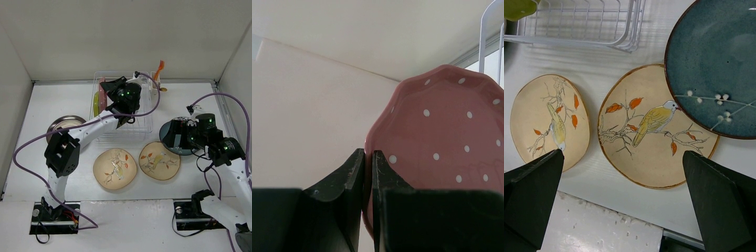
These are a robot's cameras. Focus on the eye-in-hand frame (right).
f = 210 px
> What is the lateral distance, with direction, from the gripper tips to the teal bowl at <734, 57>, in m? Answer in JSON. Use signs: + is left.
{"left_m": -0.16}
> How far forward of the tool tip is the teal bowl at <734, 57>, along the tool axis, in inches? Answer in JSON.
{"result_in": 7}
